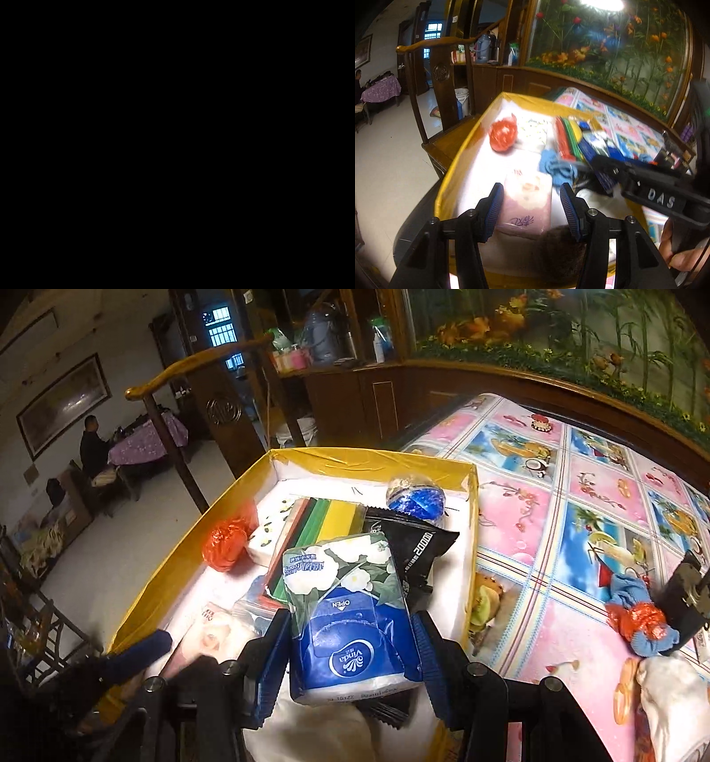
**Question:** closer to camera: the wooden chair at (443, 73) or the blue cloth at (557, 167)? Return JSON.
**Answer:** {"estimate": "blue cloth"}

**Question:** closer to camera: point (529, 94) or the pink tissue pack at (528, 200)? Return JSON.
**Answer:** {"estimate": "pink tissue pack at (528, 200)"}

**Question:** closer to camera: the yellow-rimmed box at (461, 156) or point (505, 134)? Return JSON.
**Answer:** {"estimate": "yellow-rimmed box at (461, 156)"}

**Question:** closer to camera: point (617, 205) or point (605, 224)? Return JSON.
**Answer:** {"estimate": "point (605, 224)"}

